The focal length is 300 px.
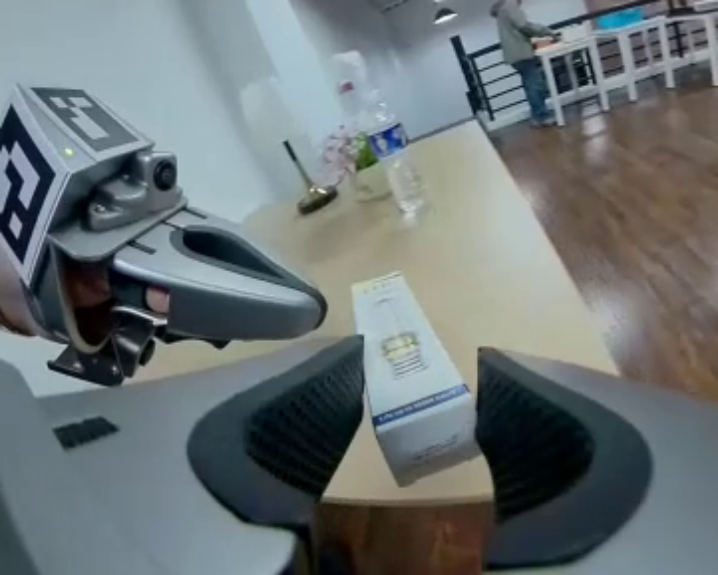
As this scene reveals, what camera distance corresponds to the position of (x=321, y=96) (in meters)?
1.494

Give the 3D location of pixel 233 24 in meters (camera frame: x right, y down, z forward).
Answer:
(-0.667, -1.147, 1.033)

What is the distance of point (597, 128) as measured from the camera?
1.725 metres

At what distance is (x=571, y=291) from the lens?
0.793 feet

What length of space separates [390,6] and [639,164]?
5130 mm

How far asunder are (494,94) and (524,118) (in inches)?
21.29

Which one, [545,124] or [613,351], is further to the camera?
[545,124]

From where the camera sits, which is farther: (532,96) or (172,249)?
(532,96)

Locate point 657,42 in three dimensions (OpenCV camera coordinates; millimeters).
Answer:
(3500, -2683, 1584)

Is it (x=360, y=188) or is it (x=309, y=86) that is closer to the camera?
(x=360, y=188)

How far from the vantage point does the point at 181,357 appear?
1.814ft

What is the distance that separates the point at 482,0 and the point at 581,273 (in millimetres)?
5570

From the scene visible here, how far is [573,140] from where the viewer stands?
181.5 centimetres

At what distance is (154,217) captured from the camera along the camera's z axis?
16.7 centimetres

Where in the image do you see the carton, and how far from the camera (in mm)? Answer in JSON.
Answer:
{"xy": [404, 373], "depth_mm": 119}

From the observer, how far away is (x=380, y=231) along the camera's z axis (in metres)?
0.544

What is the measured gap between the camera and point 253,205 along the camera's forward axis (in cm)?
129.2

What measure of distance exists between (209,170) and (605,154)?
2.360 meters
